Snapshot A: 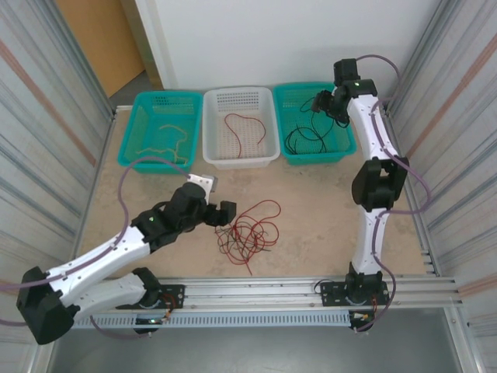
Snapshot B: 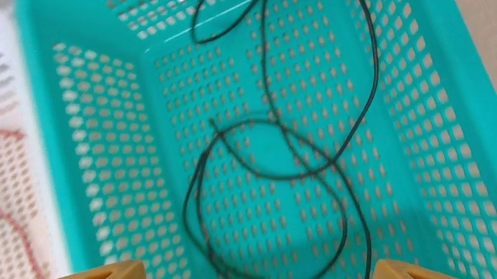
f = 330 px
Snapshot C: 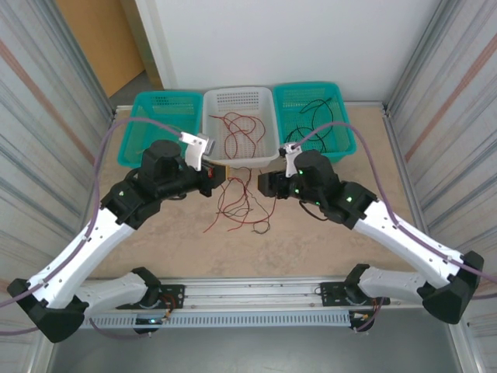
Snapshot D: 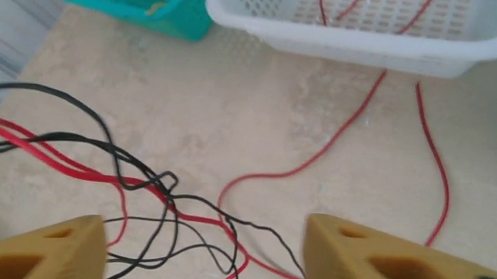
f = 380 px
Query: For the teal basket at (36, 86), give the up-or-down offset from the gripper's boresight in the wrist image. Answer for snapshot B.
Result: up 1.5 cm
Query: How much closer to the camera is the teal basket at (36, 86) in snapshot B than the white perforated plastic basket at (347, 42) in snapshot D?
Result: 5.8 cm
